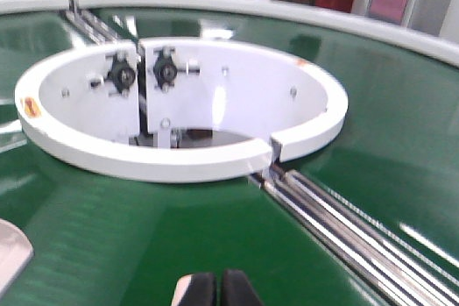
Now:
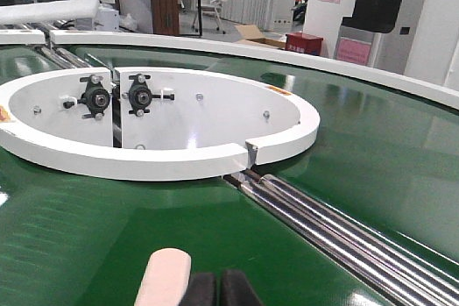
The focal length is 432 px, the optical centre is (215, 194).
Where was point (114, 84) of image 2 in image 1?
[139, 57]
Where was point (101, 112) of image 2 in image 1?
[127, 89]
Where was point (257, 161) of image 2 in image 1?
[282, 157]
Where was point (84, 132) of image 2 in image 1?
[111, 111]
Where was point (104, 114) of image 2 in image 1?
[130, 90]
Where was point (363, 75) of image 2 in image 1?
[395, 40]
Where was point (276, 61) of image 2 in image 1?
[304, 23]
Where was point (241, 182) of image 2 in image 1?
[264, 179]
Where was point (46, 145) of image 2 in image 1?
[77, 147]
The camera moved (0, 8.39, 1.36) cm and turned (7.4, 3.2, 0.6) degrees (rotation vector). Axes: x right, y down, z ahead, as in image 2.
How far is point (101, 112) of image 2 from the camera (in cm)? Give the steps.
Same point in image 1: (127, 89)
Lens distortion: small
Without the rotation = (127, 89) rotated by (-7.4, -3.2, -0.6) degrees = (103, 147)
Disparity in y = 147 - 112 = 35 px
Pixels from centre = 147 - 194 = -47 px
Depth = (focal length * move down - pixels from centre * move ahead) / disparity = (432 * 8.39 - (-47) * 1.36) / 35 = (3624.48 - (-63.92)) / 35 = 3688.4 / 35 = 105.4 cm
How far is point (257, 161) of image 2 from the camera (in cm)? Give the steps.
Same point in image 1: (282, 157)
Lens distortion: small
Without the rotation = (282, 157) rotated by (-7.4, -3.2, -0.6) degrees = (257, 212)
Disparity in y = 212 - 161 = 51 px
Pixels from centre = 212 - 194 = 18 px
Depth = (focal length * move down - pixels from centre * move ahead) / disparity = (432 * 8.39 - 18 * 1.36) / 51 = (3624.48 - 24.48) / 51 = 3600 / 51 = 70.6 cm
